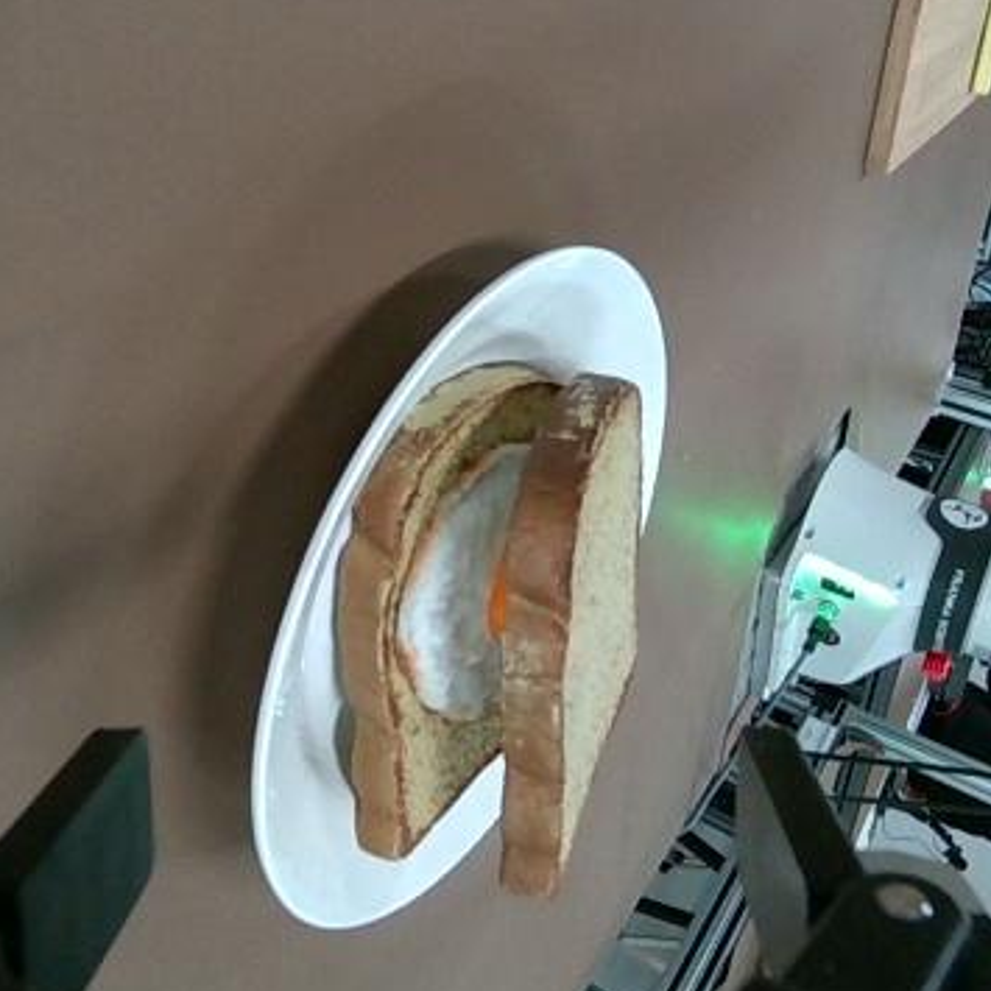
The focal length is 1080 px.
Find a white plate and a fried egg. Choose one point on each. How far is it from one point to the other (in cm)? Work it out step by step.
White plate: at (570, 311), depth: about 35.7 cm
Fried egg: at (453, 651), depth: about 32.6 cm
Difference in the image plane: about 11.0 cm
Depth difference = 35.7 - 32.6 = 3.1 cm
Distance = sqrt(difference in the image plane^2 + depth difference^2) = sqrt(11.0^2 + 3.1^2) = 11.4 cm
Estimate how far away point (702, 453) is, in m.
0.614
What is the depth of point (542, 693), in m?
0.300
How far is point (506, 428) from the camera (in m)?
0.347
